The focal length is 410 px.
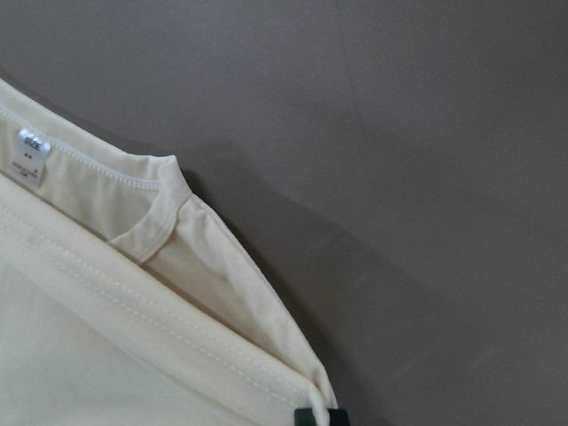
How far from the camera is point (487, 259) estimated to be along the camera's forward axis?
0.178m

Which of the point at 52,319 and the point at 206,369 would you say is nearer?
the point at 206,369

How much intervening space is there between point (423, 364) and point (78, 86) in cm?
21.9

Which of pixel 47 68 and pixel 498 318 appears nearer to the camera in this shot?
pixel 498 318

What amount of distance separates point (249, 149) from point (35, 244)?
0.121 m

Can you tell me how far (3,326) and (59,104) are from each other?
0.423 feet

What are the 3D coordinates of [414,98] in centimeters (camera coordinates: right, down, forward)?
(5.6, -4.9, 17.8)

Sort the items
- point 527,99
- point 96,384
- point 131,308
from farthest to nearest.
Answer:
point 96,384 → point 131,308 → point 527,99

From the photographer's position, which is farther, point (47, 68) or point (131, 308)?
point (47, 68)

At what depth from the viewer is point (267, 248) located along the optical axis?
19.8 cm

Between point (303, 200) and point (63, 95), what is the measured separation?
0.139 m

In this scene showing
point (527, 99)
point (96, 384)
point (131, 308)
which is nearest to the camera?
point (527, 99)

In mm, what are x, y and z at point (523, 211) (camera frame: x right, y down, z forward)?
(100, 0, 173)

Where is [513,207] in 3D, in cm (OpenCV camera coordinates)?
(9.7, -0.2, 17.4)

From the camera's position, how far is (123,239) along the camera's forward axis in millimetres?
207

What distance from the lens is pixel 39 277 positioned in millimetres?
214

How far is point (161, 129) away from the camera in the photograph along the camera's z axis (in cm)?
20.5

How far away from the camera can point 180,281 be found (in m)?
0.199

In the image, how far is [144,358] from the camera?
0.634ft

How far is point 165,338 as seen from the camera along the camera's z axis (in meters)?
0.184

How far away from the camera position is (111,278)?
0.196 meters

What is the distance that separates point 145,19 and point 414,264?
175mm

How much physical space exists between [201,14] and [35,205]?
130 millimetres
